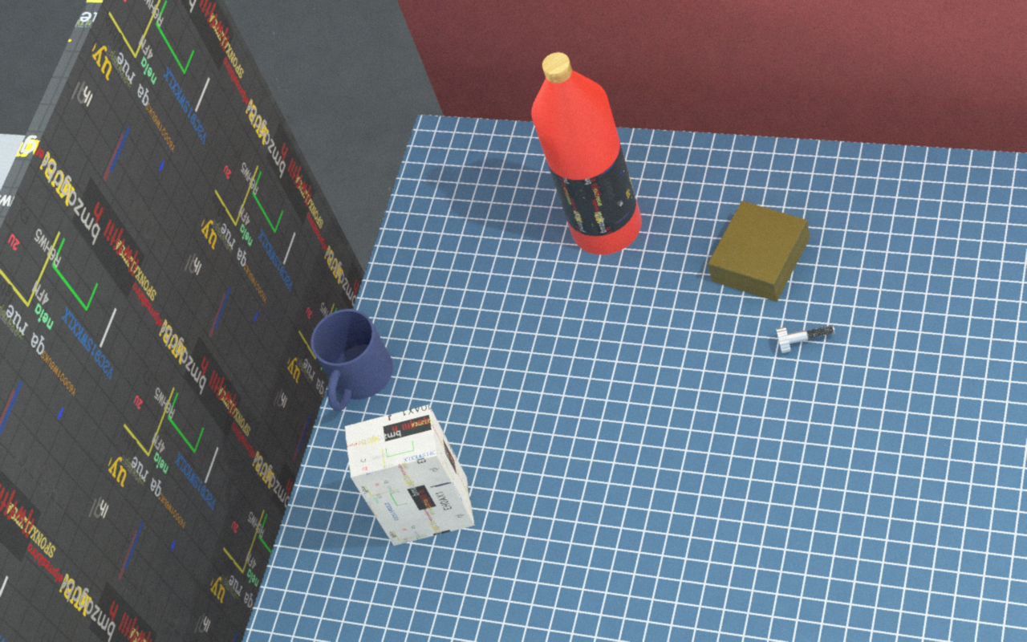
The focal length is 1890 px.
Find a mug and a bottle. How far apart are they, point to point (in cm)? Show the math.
Mug: at (351, 356), depth: about 229.3 cm
Bottle: at (586, 159), depth: about 213.8 cm
Offset across the image: about 36.0 cm
Depth offset = 229.3 - 213.8 = 15.5 cm
Straight-line distance = sqrt(offset across the image^2 + depth offset^2) = sqrt(36.0^2 + 15.5^2) = 39.2 cm
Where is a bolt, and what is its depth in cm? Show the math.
Position in the image: (800, 336)
Edges: (779, 340), (832, 329)
Span in pixels = sqrt((832 - 779)^2 + (340 - 329)^2) = 54 px
Physical span: about 6.3 cm
Depth = focal length * physical span / span in pixels = 1890 * 6.3 / 54 = 220.5 cm
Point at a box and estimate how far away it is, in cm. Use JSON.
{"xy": [409, 475], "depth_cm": 202.2}
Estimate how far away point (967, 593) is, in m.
1.966
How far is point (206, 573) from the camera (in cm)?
249.3
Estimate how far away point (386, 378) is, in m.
2.259
